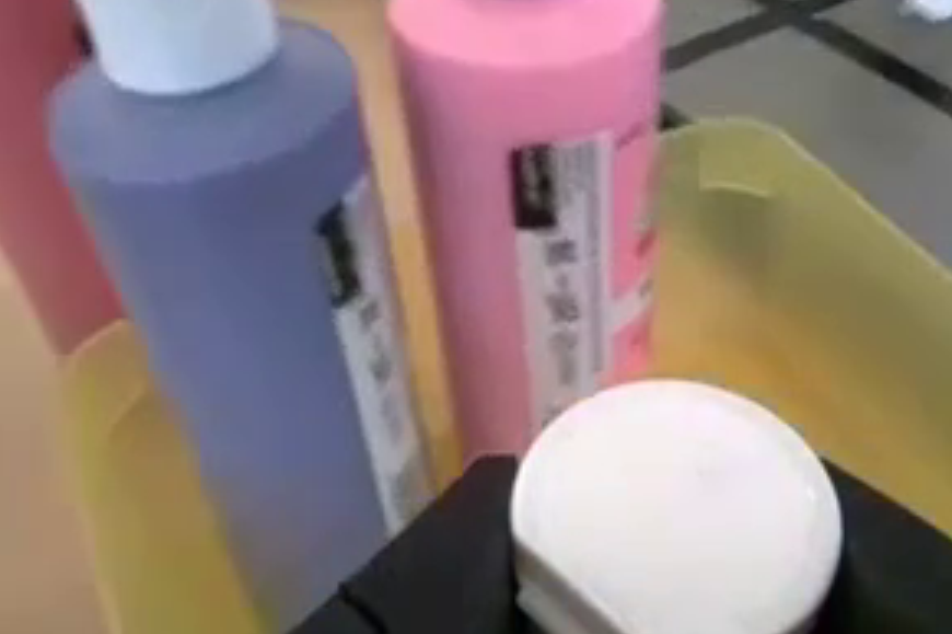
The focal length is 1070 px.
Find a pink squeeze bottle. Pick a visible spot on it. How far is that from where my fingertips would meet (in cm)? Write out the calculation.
Where the fingertips would meet: pixel (666, 506), depth: about 10.9 cm
Pink squeeze bottle: pixel (543, 133), depth: about 18.4 cm
Ahead = object depth - fingertip depth = 18.4 - 10.9 = 7.5 cm
Right of the fingertips: about -1.4 cm
Down from the fingertips: about -5.1 cm
Straight-line distance = sqrt(ahead^2 + right^2 + down^2) = sqrt(7.5^2 + (-1.4)^2 + (-5.1)^2) = 9.2 cm
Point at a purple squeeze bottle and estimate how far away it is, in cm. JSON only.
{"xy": [247, 264], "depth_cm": 17.0}
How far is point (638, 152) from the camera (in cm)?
19.8
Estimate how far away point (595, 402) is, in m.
0.093
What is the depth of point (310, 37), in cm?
17.6
